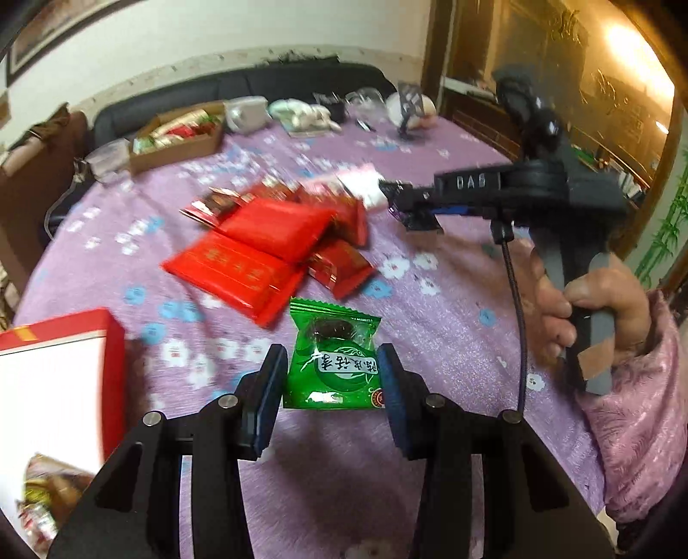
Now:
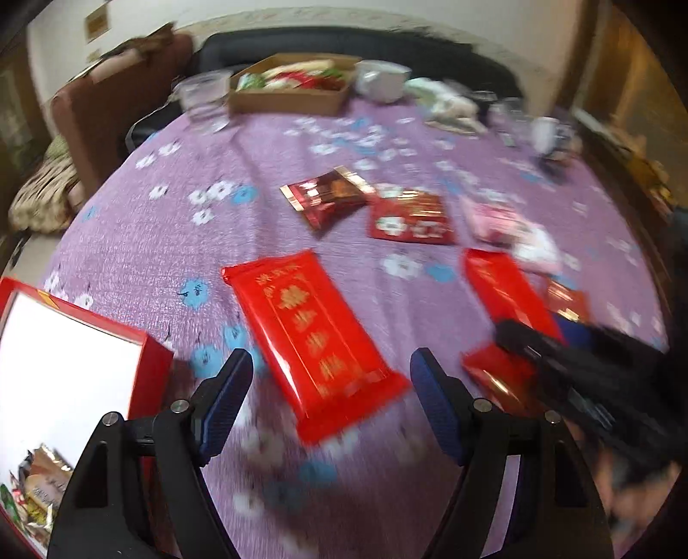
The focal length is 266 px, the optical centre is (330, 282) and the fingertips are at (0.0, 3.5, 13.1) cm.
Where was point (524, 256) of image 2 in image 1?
[370, 202]
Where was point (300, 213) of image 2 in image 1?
[197, 221]
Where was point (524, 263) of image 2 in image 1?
[370, 207]
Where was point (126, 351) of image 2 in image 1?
[93, 345]
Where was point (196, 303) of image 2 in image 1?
[138, 300]
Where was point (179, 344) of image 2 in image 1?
[132, 330]
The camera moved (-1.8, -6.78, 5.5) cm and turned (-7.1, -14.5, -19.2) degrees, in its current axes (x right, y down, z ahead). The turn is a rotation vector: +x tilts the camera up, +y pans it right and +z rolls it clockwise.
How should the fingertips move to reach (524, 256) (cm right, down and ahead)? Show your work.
Same point in image 1: (370, 202)
Lens distortion: significant, but it mostly cancels in the depth
Corrected for the turn = (370, 202) rotated by (7.1, 14.5, 19.2) degrees = (480, 188)
Parallax in y = 188 − 256 = -68 px
Pixels from centre = 188 − 282 = -94 px
Depth = (focal length × move down − pixels from centre × move ahead) ÷ parallax = (266 × (-6.78) − (-94) × 5.5) ÷ (-68) = (-1803.48 − (-517)) ÷ (-68) = -1286.48 ÷ (-68) = 18.9 cm
Right of the camera ≈ 17.3 cm
Down from the camera ≈ -2.3 cm
From the fingertips = (right, down, depth) − fingertips = (17.3, -2.3, 18.9) − (0.0, 3.5, 13.1) = (17.3, -5.8, 5.8) cm
Between the fingers? no
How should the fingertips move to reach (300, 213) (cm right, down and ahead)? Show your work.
Same point in image 1: (197, 221)
Lens distortion: too large to triangulate
Estimated depth ≈ 19.1 cm
Right of the camera ≈ -2.2 cm
Down from the camera ≈ -5.1 cm
From the fingertips = (right, down, depth) − fingertips = (-2.2, -5.1, 19.1) − (0.0, 3.5, 13.1) = (-2.2, -8.6, 6.0) cm
Between the fingers? no
